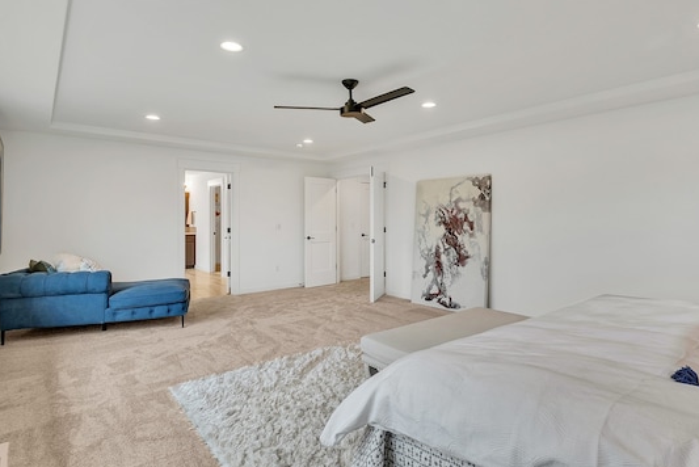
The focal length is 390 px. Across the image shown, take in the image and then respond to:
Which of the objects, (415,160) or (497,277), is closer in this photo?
(497,277)

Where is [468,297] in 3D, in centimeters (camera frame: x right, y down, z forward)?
(157, 84, 507)

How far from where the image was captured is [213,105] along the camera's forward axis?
403 centimetres

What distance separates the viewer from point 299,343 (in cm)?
391

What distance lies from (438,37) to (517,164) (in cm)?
266

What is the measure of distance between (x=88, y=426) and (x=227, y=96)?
9.33 ft

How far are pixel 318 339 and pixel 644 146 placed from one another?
146 inches

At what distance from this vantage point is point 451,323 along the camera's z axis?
9.45ft

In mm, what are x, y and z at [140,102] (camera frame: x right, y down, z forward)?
(-2095, -1314, 3938)

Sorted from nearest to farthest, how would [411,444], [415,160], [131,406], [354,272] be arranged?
1. [411,444]
2. [131,406]
3. [415,160]
4. [354,272]

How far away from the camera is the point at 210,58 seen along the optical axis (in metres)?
2.85

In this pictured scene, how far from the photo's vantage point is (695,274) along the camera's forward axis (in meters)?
3.39

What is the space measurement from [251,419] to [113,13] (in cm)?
251

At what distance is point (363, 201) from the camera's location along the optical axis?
860 cm

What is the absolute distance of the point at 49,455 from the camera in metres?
2.10

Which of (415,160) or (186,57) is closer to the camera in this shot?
(186,57)

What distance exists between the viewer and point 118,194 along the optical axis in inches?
217

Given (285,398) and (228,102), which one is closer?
(285,398)

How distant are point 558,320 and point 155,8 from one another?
9.36 feet

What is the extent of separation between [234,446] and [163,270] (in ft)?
14.5

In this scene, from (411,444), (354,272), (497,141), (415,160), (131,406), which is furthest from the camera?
(354,272)

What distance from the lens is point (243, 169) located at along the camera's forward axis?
21.7ft

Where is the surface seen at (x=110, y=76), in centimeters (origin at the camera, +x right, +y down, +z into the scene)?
(-196, -129, 322)
